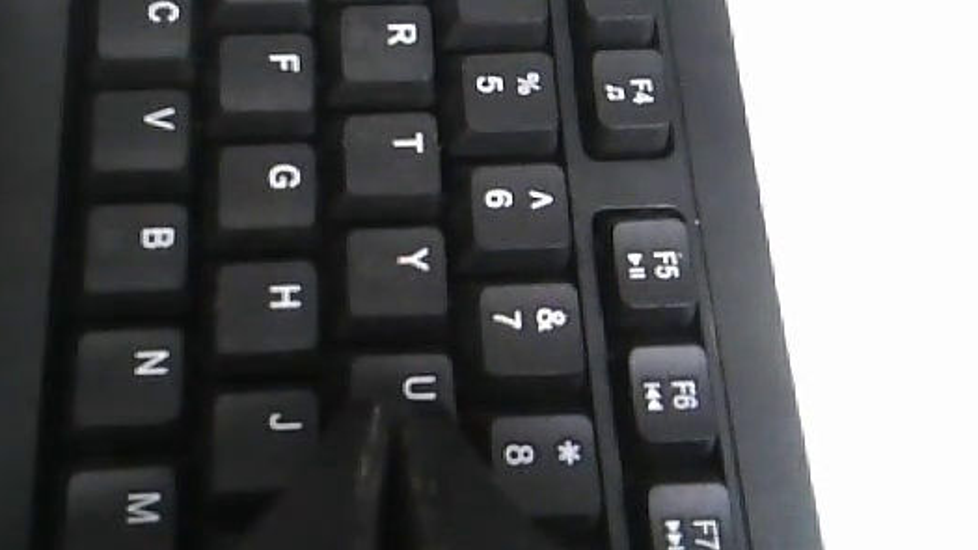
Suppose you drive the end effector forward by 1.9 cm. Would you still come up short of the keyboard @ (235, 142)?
yes
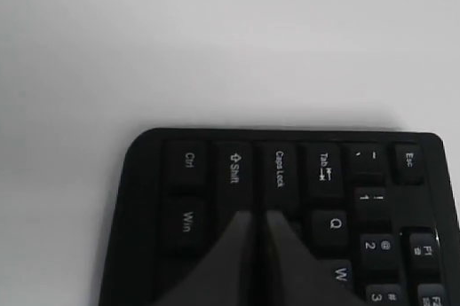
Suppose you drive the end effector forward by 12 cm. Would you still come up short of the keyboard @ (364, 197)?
no
